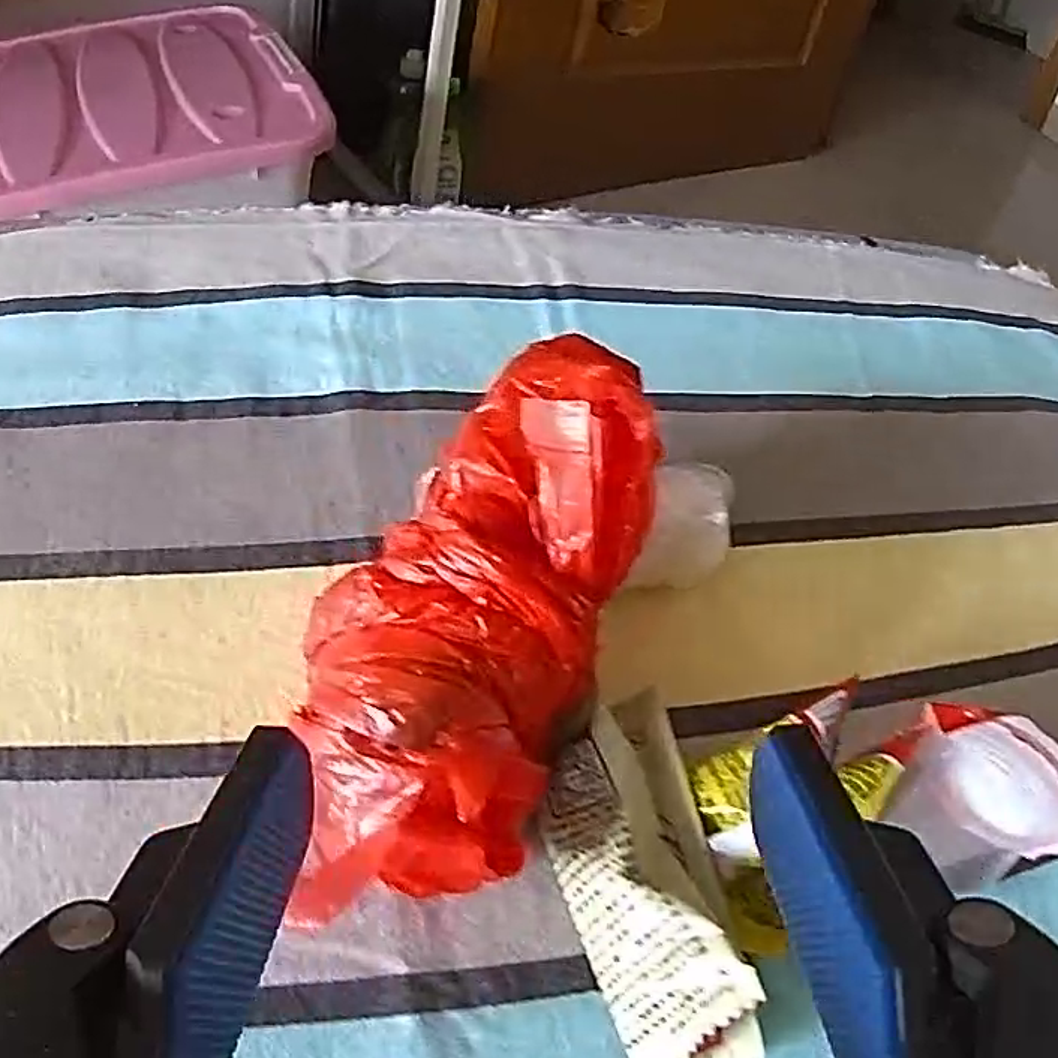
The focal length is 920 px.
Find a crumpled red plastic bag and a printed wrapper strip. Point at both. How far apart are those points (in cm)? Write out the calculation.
Crumpled red plastic bag: at (490, 595), depth ≈ 15.6 cm
Printed wrapper strip: at (655, 925), depth ≈ 15.0 cm
Gap in the image plane ≈ 6.6 cm
Depth gap = 15.6 - 15.0 = 0.6 cm
Distance = sqrt(gap in the image plane^2 + depth gap^2) = sqrt(6.6^2 + 0.6^2) = 6.6 cm
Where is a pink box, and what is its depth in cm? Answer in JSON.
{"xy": [41, 131], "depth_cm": 67.2}
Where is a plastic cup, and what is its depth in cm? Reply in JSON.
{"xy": [992, 790], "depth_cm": 16.8}
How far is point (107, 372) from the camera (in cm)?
24.1
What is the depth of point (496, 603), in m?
0.156
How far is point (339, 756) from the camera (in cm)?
14.7
